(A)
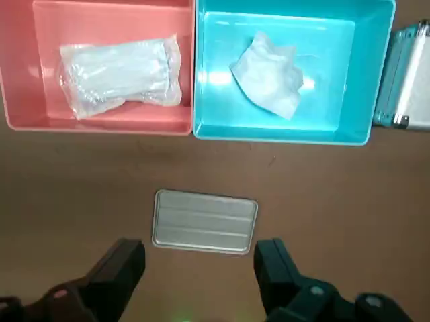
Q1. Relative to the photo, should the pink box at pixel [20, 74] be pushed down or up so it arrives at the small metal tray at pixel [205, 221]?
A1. Down.

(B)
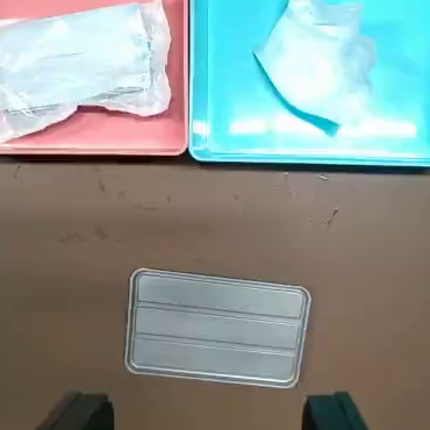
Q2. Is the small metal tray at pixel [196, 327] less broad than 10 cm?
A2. Nope.

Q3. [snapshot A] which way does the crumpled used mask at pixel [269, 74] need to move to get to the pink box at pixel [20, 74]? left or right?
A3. Left.

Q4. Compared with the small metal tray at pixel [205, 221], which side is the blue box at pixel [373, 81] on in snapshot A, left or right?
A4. Right.

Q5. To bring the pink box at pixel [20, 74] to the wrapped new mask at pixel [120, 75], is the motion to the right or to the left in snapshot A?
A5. Right.

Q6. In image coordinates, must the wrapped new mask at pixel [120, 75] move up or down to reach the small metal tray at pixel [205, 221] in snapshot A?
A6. Down.

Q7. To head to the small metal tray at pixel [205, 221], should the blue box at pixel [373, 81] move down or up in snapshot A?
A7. Down.

